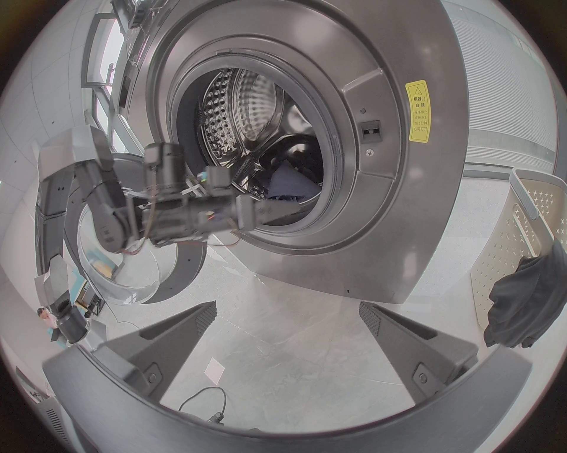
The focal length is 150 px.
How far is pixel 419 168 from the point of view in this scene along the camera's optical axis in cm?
11.6

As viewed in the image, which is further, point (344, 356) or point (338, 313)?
point (338, 313)

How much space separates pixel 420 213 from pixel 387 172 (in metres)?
0.070

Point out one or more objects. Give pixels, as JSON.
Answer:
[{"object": "thin cable", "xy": [225, 399]}, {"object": "small white slip", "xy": [214, 370]}]

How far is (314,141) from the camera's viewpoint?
0.418 m

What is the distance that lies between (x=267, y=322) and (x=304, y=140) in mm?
615

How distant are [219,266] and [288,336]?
1.769 feet

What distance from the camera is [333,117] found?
0.127 meters

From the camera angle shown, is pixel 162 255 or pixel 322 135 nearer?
pixel 322 135

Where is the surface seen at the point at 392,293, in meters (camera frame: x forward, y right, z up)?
(0.317, 0.272, -0.169)

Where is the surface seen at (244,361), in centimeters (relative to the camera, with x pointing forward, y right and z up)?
(40.4, -13.2, -45.9)

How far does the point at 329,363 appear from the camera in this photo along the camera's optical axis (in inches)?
12.83

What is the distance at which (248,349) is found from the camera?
1.417ft

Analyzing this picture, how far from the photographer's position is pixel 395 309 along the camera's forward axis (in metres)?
0.351

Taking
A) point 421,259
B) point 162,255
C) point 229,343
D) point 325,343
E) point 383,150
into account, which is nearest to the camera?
point 383,150

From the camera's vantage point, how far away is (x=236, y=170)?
0.484m

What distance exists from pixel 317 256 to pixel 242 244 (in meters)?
0.237

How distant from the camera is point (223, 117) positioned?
44.2 cm
